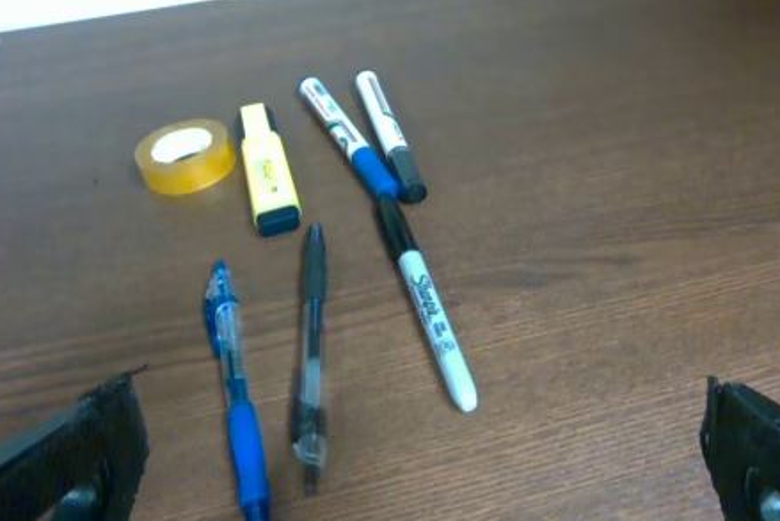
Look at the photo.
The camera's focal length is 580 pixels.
Input: If I put my fingers on the right side of the yellow highlighter at (262, 146), from the camera's view, are they between the yellow highlighter at (262, 146) and the blue marker at (381, 182)?
Output: yes
Input: If the arms must not cross, with one working from the image's left and the other from its right, which object goes to the left arm, the blue marker at (381, 182) or the blue pen at (222, 306)?
Output: the blue pen
Input: If the robot kept only the right half of the image, would the yellow tape roll at (187, 157) still be visible?
Output: no
